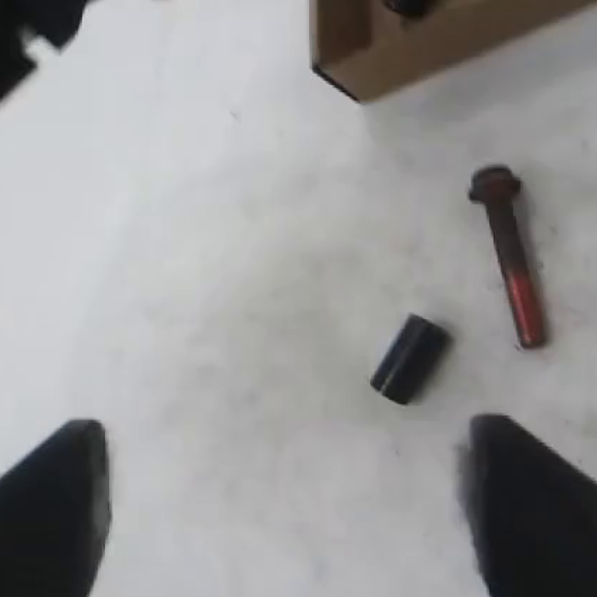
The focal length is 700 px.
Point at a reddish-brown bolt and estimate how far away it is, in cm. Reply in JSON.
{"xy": [495, 186], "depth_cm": 26.7}
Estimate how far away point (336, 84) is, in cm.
33.1
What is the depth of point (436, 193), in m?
0.303
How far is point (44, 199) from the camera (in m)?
0.532
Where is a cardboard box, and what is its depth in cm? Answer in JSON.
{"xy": [369, 51], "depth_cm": 30.9}
